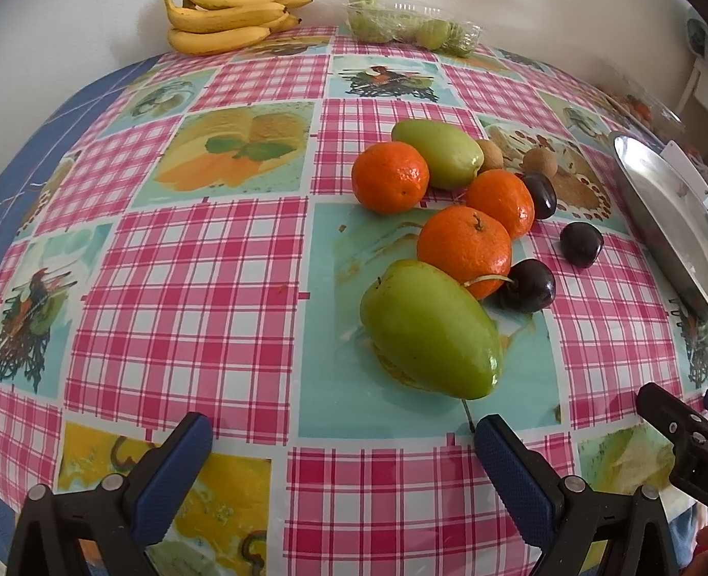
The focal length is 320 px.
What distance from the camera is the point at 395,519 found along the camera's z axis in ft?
0.286

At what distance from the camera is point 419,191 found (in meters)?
0.142

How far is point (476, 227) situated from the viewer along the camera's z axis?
4.47 inches

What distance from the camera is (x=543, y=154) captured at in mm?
171

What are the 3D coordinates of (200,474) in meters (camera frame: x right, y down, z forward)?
(-0.058, 0.068, 0.092)

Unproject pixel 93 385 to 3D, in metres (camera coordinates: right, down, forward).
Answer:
(-0.124, 0.042, 0.106)

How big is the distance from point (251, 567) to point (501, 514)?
0.095 meters

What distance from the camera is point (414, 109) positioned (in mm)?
222

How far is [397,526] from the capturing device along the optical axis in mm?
86

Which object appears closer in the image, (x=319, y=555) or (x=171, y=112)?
(x=319, y=555)

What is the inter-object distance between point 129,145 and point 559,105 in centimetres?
46.4

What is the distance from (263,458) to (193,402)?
0.036 metres

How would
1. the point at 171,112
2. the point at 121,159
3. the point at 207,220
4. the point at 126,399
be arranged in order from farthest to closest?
the point at 171,112
the point at 121,159
the point at 207,220
the point at 126,399

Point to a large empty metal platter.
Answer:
(679, 229)

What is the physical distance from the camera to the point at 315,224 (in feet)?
0.507

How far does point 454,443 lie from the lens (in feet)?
0.339

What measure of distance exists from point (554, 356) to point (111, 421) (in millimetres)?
205

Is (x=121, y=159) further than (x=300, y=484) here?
Yes
